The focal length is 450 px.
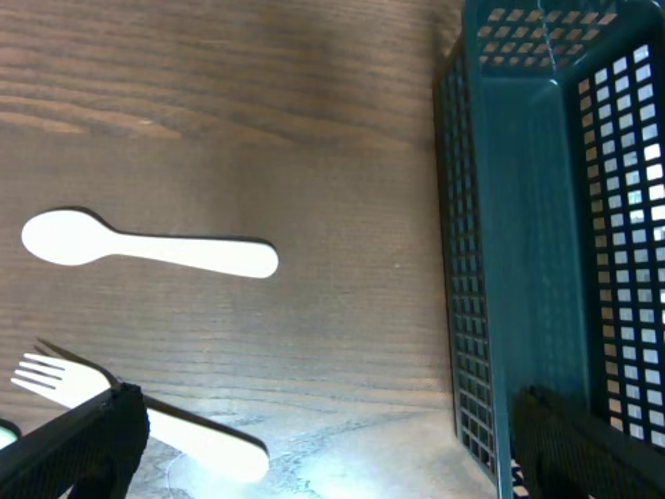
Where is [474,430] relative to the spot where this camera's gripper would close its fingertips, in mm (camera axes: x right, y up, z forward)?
(86, -72, 169)

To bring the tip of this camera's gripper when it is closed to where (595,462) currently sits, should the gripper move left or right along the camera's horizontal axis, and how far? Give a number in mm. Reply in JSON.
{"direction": "right", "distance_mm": 43}

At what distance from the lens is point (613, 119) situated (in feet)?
0.964

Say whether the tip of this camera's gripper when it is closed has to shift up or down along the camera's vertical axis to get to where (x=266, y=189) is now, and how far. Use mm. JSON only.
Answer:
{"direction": "up", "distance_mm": 74}

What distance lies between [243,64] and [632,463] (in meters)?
0.310

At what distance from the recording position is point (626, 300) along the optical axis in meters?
0.290

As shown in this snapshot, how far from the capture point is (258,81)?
310 mm

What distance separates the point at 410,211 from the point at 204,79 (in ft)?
0.552

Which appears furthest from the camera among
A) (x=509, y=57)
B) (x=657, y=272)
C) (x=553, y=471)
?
(x=509, y=57)

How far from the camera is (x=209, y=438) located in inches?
11.13

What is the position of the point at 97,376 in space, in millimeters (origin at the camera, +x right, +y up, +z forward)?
(-146, -79, 276)

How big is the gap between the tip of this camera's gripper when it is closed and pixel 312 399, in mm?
212

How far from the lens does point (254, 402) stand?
0.291 m

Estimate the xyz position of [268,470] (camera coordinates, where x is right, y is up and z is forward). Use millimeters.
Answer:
(-42, -143, 288)

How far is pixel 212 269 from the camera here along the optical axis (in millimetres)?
294

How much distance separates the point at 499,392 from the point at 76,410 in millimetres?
197

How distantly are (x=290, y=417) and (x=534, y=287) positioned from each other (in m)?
0.192

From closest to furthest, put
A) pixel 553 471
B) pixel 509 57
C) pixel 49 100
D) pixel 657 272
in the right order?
pixel 553 471 → pixel 657 272 → pixel 49 100 → pixel 509 57

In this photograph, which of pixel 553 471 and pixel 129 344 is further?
pixel 129 344

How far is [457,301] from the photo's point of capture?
0.950 ft

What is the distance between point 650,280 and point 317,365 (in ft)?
0.694

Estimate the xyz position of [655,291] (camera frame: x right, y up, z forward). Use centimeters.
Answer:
(19.2, -2.5, 26.8)

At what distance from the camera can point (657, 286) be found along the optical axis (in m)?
0.266

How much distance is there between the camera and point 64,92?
290 millimetres

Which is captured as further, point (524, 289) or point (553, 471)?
point (524, 289)

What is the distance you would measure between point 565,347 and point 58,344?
1.117ft

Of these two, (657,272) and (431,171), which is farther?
(431,171)
